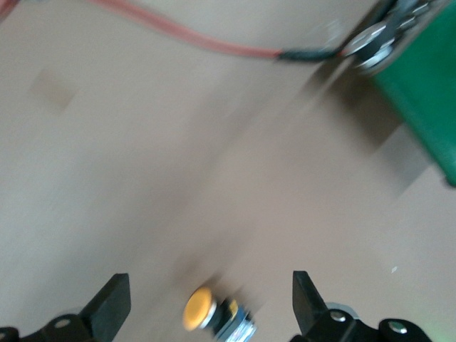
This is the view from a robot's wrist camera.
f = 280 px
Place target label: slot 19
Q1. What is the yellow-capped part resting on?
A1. The yellow-capped part is resting on a pale, smooth surface.

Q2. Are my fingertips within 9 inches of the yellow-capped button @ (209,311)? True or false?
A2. true

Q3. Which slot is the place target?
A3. The place target is slot 19.

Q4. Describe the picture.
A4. A pale surface is seen between two black gripper fingers, with a small yellow-capped part near the bottom, and a red cable and a green object towards the top.

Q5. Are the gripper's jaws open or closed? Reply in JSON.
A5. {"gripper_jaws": "open"}

